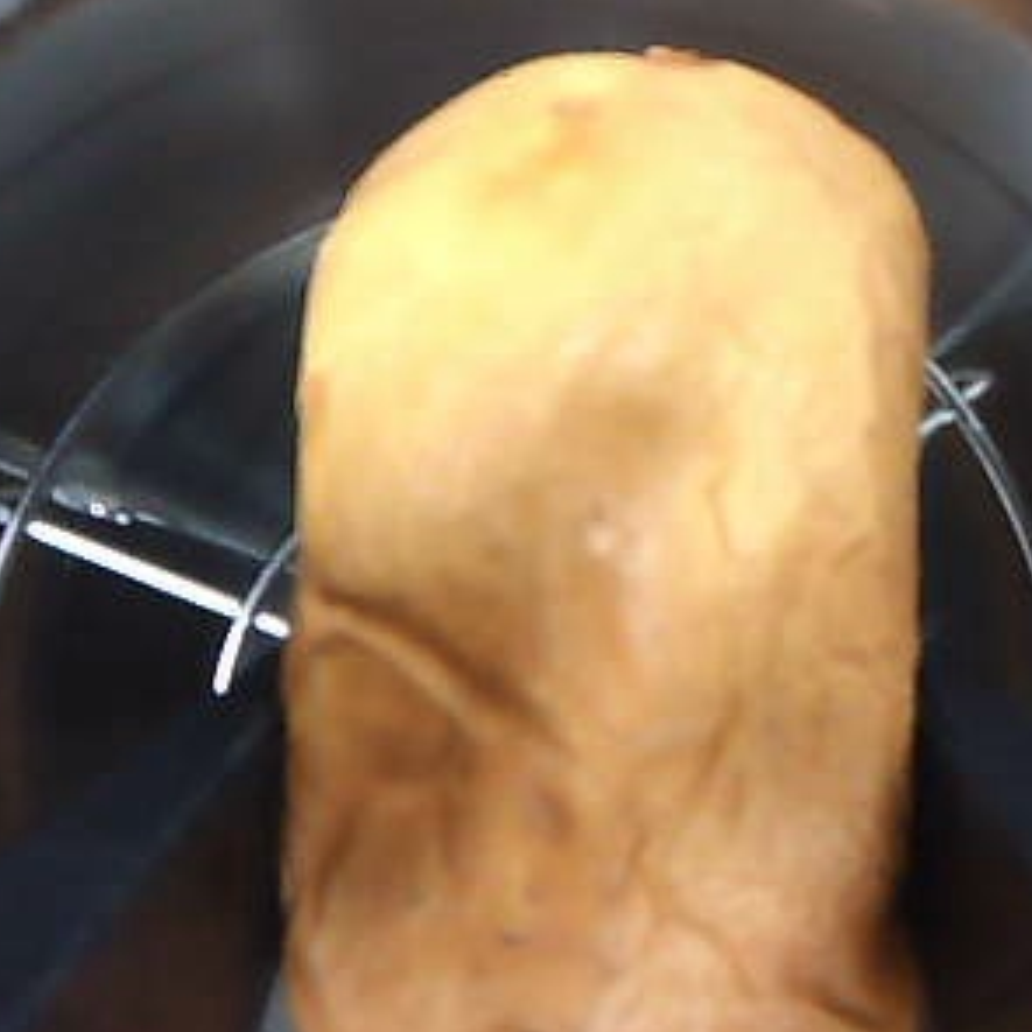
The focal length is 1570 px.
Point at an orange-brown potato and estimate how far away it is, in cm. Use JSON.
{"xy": [610, 397], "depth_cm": 10.5}
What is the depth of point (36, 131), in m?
0.123
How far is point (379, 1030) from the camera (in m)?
0.105
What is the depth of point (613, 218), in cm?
10.9
